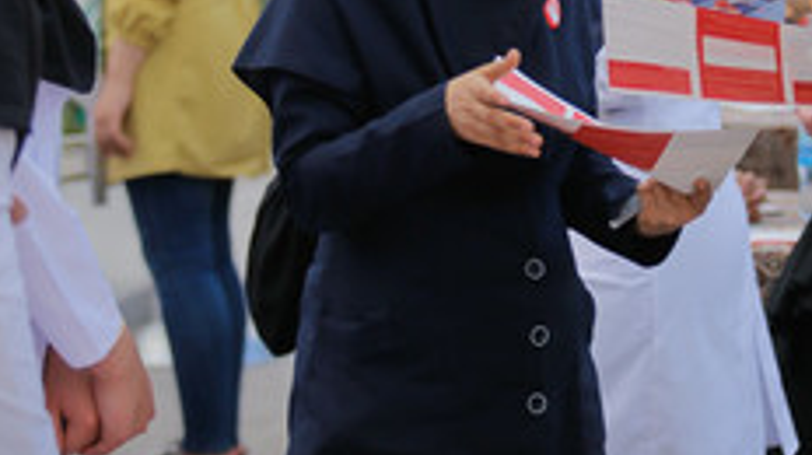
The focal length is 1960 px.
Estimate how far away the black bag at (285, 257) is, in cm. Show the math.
Opposite edges: (275, 178), (285, 356)
True span: about 29.6 cm
Apparent span = sqrt((285 - 275)^2 + (356 - 178)^2) = 178 px
Depth = focal length * true span / apparent span = 1960 * 29.6 / 178 = 325.9 cm
